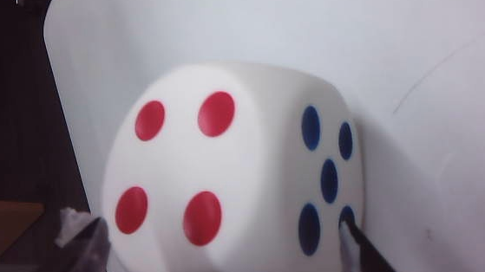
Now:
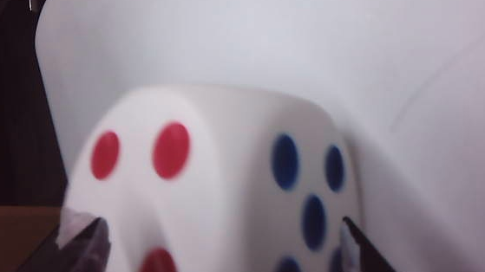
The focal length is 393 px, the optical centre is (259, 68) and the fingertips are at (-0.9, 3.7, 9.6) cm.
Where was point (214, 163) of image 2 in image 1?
[256, 123]
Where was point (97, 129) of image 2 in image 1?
[140, 101]
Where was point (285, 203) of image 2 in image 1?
[310, 161]
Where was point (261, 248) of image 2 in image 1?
[292, 193]
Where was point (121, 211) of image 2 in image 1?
[165, 165]
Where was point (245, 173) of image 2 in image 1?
[282, 133]
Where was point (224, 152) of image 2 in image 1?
[265, 115]
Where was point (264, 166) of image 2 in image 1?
[296, 129]
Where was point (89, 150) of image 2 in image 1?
[133, 118]
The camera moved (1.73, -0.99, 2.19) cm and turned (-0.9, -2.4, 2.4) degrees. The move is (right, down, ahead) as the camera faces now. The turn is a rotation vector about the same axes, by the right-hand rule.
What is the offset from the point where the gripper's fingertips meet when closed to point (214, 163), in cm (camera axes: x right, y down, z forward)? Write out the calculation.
Same point in image 1: (256, 123)
Lens distortion: small
Without the rotation = (256, 123) rotated by (0.9, 2.4, -2.4) degrees = (275, 116)
Parallax in x = 275 − 214 = 61 px
Pixels from centre = 275 − 259 = 16 px
Depth = (focal length × move right − pixels from centre × move ahead) / parallax = (393 × 1.73 − 16 × 2.19) / 61 = (679.89 − 35.04) / 61 = 644.85 / 61 = 10.6 cm
Right of the camera = (x − centre x) × depth / focal length = (214 − 259) × 10.6 / 393 = -1.2 cm
Down from the camera = (y − centre y) × depth / focal length = (163 − 68) × 10.6 / 393 = 2.6 cm
From the fingertips = (right, down, depth) − fingertips = (-1.2, 2.6, 10.6) − (-0.9, 3.7, 9.6) = (-0.3, -1.1, 1.0) cm
Would closing now pinch that exact spot? maybe
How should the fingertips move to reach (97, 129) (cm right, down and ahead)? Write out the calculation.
Same point in image 1: (140, 101)
Lens distortion: small
Without the rotation = (140, 101) rotated by (0.9, 2.4, -2.4) degrees = (159, 99)
Parallax in x = 159 − 97 = 62 px
Pixels from centre = 159 − 259 = -100 px
Depth = (focal length × move right − pixels from centre × move ahead) / parallax = (393 × 1.73 − (-100) × 2.19) / 62 = (679.89 − (-219)) / 62 = 898.89 / 62 = 14.5 cm
Right of the camera = (x − centre x) × depth / focal length = (97 − 259) × 14.5 / 393 = -6.0 cm
Down from the camera = (y − centre y) × depth / focal length = (129 − 68) × 14.5 / 393 = 2.3 cm
From the fingertips = (right, down, depth) − fingertips = (-6.0, 2.3, 14.5) − (-0.9, 3.7, 9.6) = (-5.1, -1.4, 4.9) cm
Would closing now pinch that exact spot? no
